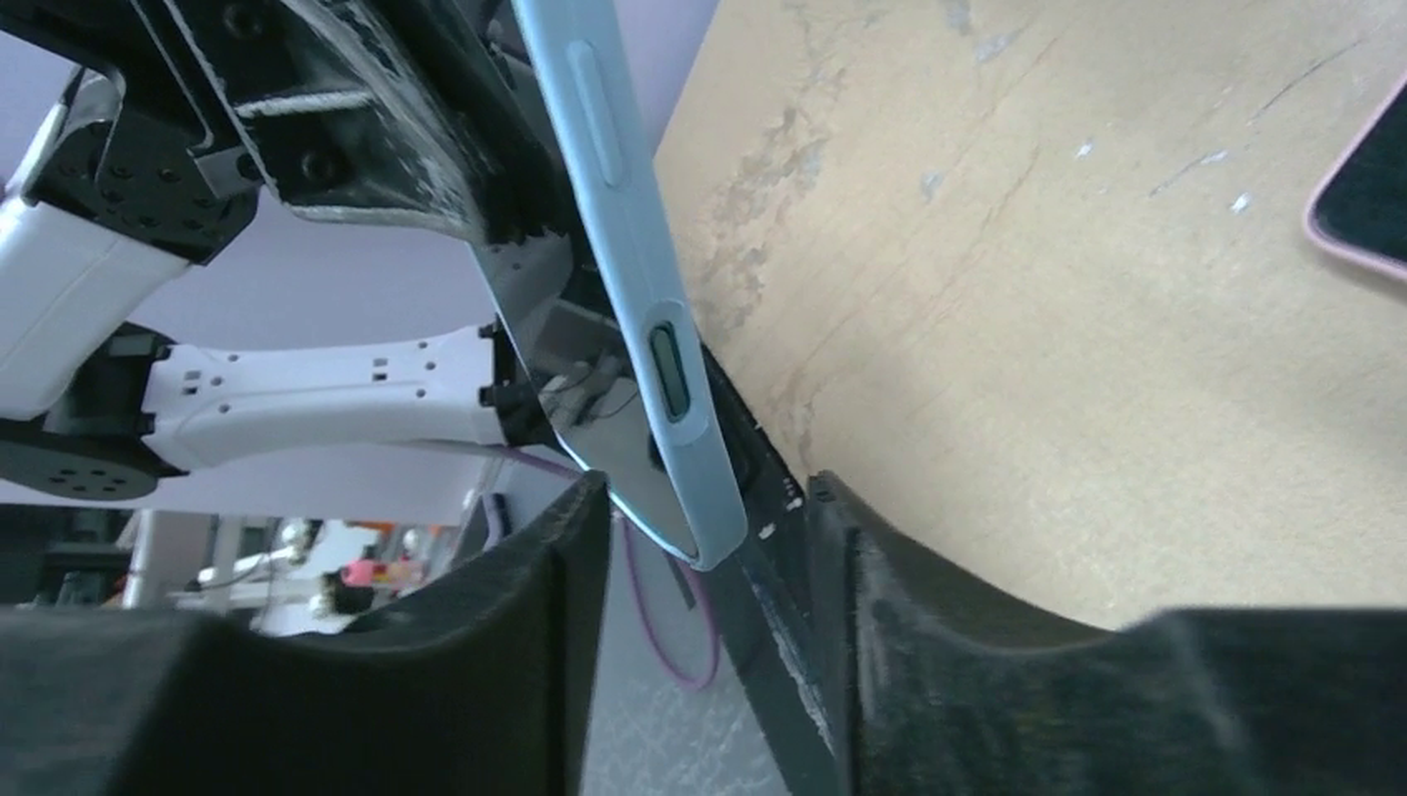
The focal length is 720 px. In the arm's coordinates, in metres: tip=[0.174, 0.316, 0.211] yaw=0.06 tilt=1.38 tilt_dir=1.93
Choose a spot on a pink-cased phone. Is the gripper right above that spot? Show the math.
Pink-cased phone: at (1364, 257)
Spot straight below the gripper: (1188, 547)
Error right in the image ≈ 0.071 m
Error up in the image ≈ 0.077 m
Image right, in the arm's axes = (cos(yaw), sin(yaw)) = (cos(0.06), sin(0.06)) = (0.998, 0.060)
Image up, in the arm's axes = (-sin(yaw), cos(yaw)) = (-0.060, 0.998)
Move = error right × image right + error up × image up = 0.071 × (0.998, 0.060) + 0.077 × (-0.060, 0.998) = (0.066, 0.081) m
Goal = tip + move = (0.174, 0.316) + (0.066, 0.081) = (0.240, 0.397) m
Distance to move = √(0.066² + 0.081²) = 0.104 m
Lined up (within 0.02 m)? 0.104 ≥ 0.02, so no
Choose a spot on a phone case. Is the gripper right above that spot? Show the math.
Phone case: at (573, 42)
Spot straight below the gripper: (1188, 547)
Error right in the image ≈ 0.057 m (measured in the arm's xy plane; from this camera angle, the point appears left of the landing spot)
Error up in the image ≈ 0.037 m
Image right, in the arm's axes = (cos(yaw), sin(yaw)) = (cos(0.06), sin(0.06)) = (0.998, 0.060)
Image up, in the arm's axes = (-sin(yaw), cos(yaw)) = (-0.060, 0.998)
Move = error right × image right + error up × image up = 0.057 × (0.998, 0.060) + 0.037 × (-0.060, 0.998) = (0.055, 0.040) m
Goal = tip + move = (0.174, 0.316) + (0.055, 0.040) = (0.229, 0.356) m
Distance to move = √(0.055² + 0.040²) = 0.068 m
Lined up (within 0.02 m)? 0.068 ≥ 0.02, so no
